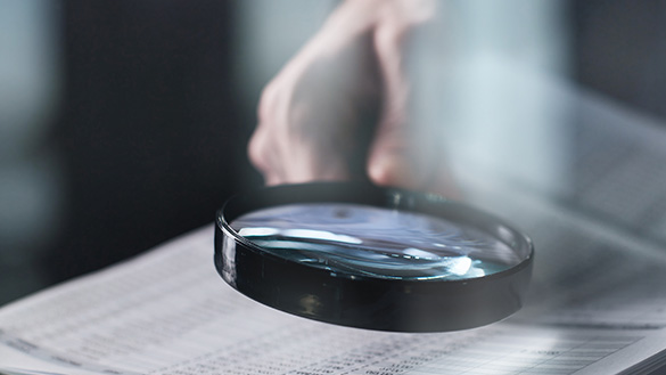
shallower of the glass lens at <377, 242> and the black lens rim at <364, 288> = black lens rim
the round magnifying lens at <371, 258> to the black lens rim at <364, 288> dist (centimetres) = 3.2
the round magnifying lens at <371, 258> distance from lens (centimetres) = 31.4
